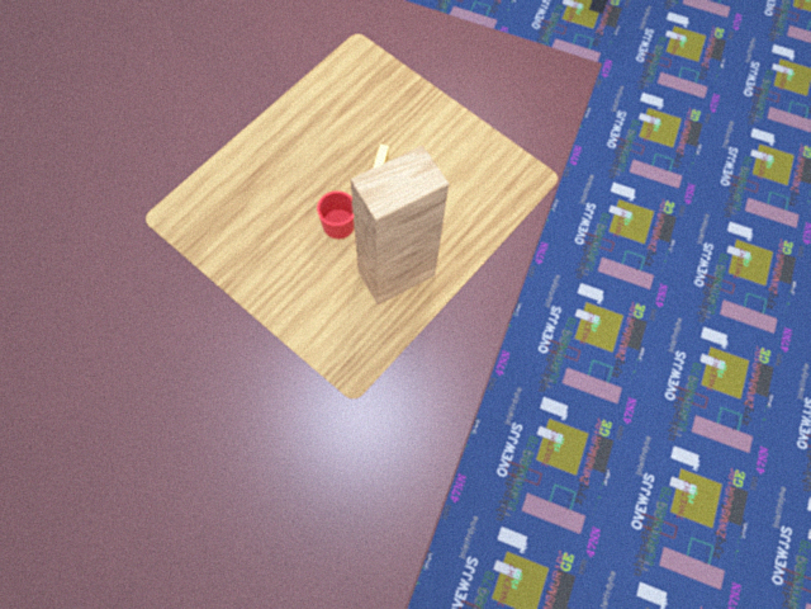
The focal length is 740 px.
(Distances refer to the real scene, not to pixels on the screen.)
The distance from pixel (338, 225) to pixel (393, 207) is 177 millimeters.
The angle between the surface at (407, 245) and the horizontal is 90 deg.
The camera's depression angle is 68 deg.
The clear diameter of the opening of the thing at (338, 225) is 38 millimeters.
